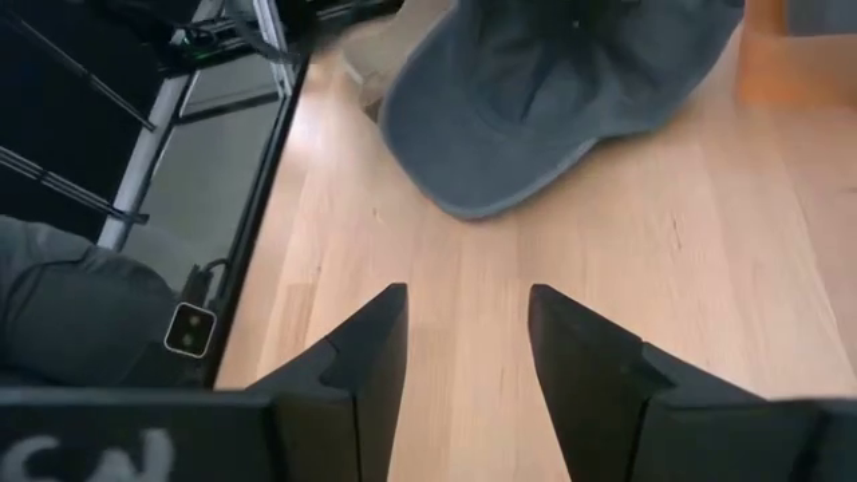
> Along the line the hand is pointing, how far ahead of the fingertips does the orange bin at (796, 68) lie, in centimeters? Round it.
about 22 cm
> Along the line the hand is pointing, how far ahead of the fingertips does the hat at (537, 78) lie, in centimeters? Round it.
about 32 cm
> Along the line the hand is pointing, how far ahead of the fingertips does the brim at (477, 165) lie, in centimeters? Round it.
about 29 cm
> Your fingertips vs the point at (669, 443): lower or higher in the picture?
higher
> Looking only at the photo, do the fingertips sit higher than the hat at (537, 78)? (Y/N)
N
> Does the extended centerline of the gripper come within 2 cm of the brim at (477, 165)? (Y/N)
N
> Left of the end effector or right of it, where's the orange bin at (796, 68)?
right
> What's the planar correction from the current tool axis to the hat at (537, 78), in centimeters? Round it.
9 cm right; 5 cm up
